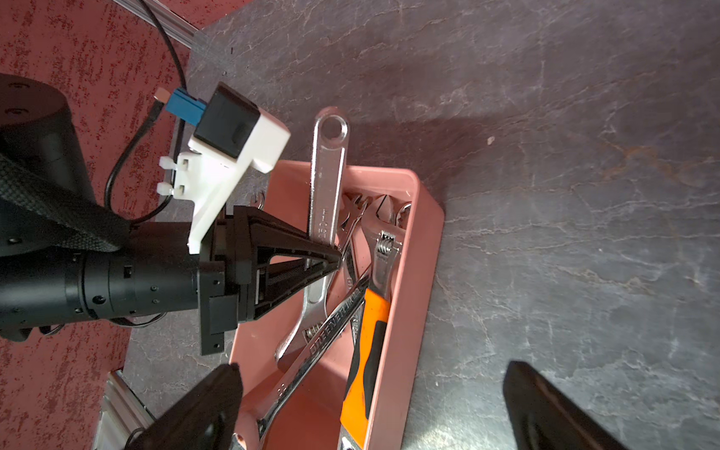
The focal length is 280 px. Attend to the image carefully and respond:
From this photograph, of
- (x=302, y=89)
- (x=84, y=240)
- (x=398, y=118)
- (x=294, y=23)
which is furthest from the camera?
(x=294, y=23)

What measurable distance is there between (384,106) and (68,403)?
2.647ft

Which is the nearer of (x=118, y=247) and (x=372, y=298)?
(x=118, y=247)

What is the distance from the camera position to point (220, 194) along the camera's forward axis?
172 mm

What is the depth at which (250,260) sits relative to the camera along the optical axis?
0.178 m

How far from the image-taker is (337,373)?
30.5 centimetres

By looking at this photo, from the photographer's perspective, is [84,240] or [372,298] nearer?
[84,240]

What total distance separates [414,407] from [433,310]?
8.2 cm

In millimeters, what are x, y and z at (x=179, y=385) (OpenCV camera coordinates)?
(-294, 244, 479)

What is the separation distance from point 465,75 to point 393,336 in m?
0.234

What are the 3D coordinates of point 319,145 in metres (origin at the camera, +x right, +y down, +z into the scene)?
(-0.028, -0.051, 0.198)

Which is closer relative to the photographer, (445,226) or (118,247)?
(118,247)

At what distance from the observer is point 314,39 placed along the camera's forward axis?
0.410 metres

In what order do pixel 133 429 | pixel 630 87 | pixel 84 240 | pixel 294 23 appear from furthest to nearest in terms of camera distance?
pixel 133 429 > pixel 294 23 > pixel 630 87 > pixel 84 240

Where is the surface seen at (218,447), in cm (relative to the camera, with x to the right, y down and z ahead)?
(-4.2, 6.2, 8.8)

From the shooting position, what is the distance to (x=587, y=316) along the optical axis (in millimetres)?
195

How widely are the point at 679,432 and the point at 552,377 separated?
6.4cm

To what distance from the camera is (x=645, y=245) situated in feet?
0.599

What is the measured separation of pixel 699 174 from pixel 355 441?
0.276 meters

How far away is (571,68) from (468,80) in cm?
8.1

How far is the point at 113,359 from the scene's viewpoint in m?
0.639

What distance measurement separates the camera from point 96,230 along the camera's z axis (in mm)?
159

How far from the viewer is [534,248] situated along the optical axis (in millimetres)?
218
